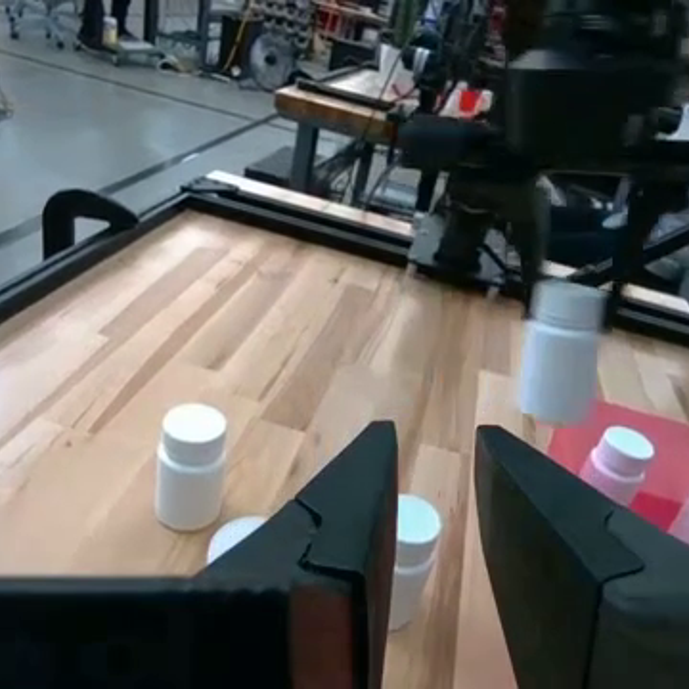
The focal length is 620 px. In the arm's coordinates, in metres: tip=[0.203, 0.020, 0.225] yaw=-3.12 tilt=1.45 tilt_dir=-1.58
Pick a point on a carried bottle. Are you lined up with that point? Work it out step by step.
Carried bottle: at (563, 355)
Where the gripper would land if lowered straight down: below the image
Offset right in the image ≈ 0.094 m
Offset up in the image ≈ 0.190 m
Image right, in the arm's axes = (cos(yaw), sin(yaw)) = (cos(-3.12), sin(-3.12)) = (-1.000, -0.022)
Image up, in the arm's axes = (-sin(yaw), cos(yaw)) = (0.022, -1.000)
Move = offset right × image right + offset up × image up = 0.094 × (-1.000, -0.022) + 0.190 × (0.022, -1.000) = (-0.090, -0.192) m
Target = tip + move = (0.203, 0.020) + (-0.090, -0.192) = (0.113, -0.172) m
Length of the move = √((-0.090)² + (-0.192)²) = 0.212 m
Lined up (within 0.02 m)? 0.212 ≥ 0.02, so no
